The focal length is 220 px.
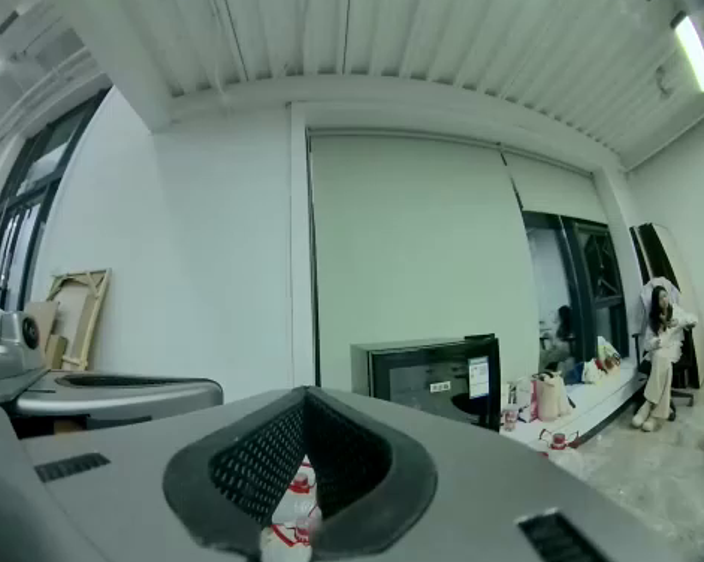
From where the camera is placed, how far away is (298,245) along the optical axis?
1.228 meters

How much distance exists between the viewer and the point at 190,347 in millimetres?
1019

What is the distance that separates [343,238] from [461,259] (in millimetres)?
864

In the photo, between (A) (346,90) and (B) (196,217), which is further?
(A) (346,90)

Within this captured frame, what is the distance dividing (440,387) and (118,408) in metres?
0.673

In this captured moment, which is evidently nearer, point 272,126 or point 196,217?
point 196,217

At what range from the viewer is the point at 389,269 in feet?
4.824

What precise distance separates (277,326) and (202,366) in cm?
48.5

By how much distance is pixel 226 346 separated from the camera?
3.466 ft

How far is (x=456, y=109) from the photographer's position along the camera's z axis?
1634 millimetres

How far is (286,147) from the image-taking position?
1389 millimetres

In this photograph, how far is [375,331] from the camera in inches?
53.56

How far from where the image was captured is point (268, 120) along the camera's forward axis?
1.434 meters

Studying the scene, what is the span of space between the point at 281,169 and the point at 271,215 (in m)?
0.357

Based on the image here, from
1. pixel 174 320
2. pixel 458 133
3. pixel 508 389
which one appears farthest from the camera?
pixel 458 133

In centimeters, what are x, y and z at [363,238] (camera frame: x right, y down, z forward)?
(8.2, -28.2, 149.2)

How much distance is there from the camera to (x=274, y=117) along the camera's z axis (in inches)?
56.98

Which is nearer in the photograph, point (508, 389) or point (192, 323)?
point (192, 323)

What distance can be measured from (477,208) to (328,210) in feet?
4.002

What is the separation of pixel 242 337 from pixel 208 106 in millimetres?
1837

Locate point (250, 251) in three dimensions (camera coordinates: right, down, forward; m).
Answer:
(-0.573, -0.169, 1.187)

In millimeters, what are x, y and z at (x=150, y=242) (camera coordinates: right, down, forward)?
(-1290, -254, 1095)

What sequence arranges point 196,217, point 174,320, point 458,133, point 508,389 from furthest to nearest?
point 458,133, point 508,389, point 196,217, point 174,320
